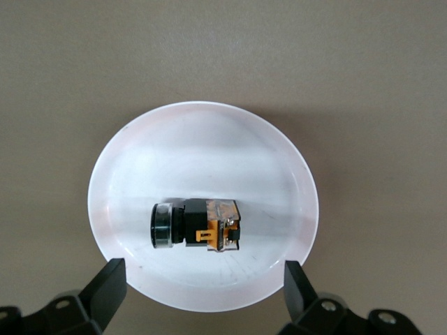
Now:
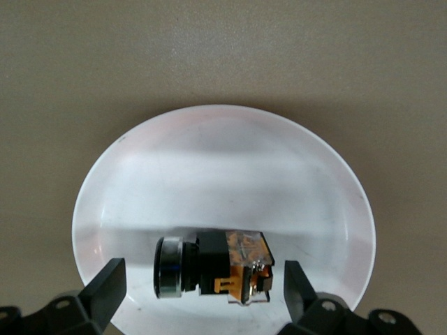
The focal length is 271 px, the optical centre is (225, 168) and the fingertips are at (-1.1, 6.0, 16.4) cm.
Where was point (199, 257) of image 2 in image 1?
[184, 216]
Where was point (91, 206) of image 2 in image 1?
[102, 182]
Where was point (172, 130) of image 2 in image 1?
[163, 122]
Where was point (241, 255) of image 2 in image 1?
[216, 214]
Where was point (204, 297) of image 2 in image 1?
[189, 247]
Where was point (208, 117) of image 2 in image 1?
[189, 111]
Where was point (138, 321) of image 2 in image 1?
[140, 275]
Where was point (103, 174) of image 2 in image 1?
[110, 158]
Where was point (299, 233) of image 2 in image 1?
[264, 201]
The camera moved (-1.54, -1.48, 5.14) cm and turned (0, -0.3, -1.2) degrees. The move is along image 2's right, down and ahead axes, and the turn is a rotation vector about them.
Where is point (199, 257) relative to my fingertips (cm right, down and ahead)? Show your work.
Same point in image 1: (184, 216)
Lens distortion: small
Corrected for the turn = (184, 216) rotated by (0, 0.3, 1.2) degrees = (184, 215)
Parallax in y = 215 - 257 = -42 px
Pixels from centre = 215 - 168 = 47 px
Depth = (focal length * move down - pixels from centre * move ahead) / parallax = (271 * (-1.48) - 47 * 5.14) / (-42) = (-401.08 - 241.58) / (-42) = -642.66 / (-42) = 15.3 cm
Right of the camera = (x - centre x) * depth / focal length = (199 - 225) * 15.3 / 271 = -1.5 cm
Down from the camera = (y - centre y) * depth / focal length = (257 - 168) * 15.3 / 271 = 5.0 cm
Offset = (right, down, depth) - fingertips = (-1.5, 5.0, 15.3) - (-1.1, 6.0, 16.4) = (-0.4, -1.0, -1.1) cm
If I closed now, would that point be between the fingertips? maybe
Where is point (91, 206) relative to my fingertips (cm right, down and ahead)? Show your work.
Same point in image 1: (102, 182)
Lens distortion: small
Corrected for the turn = (102, 182) rotated by (0, 0.3, 1.2) degrees = (103, 179)
Parallax in y = 179 - 206 = -27 px
Pixels from centre = 179 - 168 = 11 px
Depth = (focal length * move down - pixels from centre * move ahead) / parallax = (271 * (-1.48) - 11 * 5.14) / (-27) = (-401.08 - 56.54) / (-27) = -457.62 / (-27) = 16.9 cm
Right of the camera = (x - centre x) * depth / focal length = (91 - 225) * 16.9 / 271 = -8.4 cm
Down from the camera = (y - centre y) * depth / focal length = (206 - 168) * 16.9 / 271 = 2.4 cm
Offset = (right, down, depth) - fingertips = (-8.4, 2.4, 16.9) - (-1.1, 6.0, 16.4) = (-7.3, -3.6, 0.5) cm
If I closed now, would that point be between the fingertips? no
